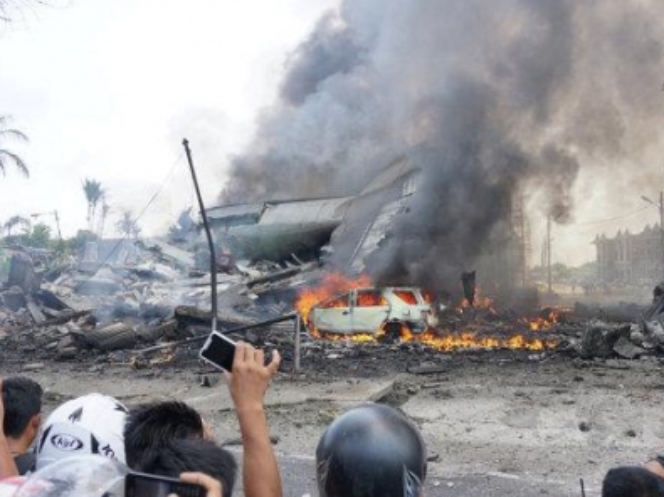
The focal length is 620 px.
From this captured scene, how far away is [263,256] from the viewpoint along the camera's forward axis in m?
24.5

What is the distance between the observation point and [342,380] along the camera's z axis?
34.1 feet

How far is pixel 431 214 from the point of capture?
72.0ft

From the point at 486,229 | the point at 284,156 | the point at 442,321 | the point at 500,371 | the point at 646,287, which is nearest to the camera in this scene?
the point at 500,371

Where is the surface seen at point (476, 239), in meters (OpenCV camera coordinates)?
(5.56, -0.36, 23.62)

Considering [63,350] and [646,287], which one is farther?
[646,287]

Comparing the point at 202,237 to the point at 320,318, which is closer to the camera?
the point at 320,318

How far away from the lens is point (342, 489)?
1.71 meters

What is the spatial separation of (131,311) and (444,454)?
12704 millimetres

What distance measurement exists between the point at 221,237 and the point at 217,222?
95 cm

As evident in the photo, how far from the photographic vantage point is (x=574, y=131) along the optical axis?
24.1 metres

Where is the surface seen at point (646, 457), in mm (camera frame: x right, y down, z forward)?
(3191, 2122, 6196)

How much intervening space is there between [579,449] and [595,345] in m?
5.63

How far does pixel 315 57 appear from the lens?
32628 mm

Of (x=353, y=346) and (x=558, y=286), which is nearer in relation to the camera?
(x=353, y=346)

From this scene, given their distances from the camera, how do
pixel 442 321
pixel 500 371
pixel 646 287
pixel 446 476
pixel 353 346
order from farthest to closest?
pixel 646 287 → pixel 442 321 → pixel 353 346 → pixel 500 371 → pixel 446 476

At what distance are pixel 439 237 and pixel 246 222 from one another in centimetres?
804

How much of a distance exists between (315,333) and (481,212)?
33.4ft

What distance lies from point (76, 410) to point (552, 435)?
6017 millimetres

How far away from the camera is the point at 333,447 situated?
177 centimetres

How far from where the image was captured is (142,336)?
15657mm

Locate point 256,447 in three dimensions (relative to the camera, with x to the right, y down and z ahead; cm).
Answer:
(-23, 60, 188)

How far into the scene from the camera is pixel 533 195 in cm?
2554
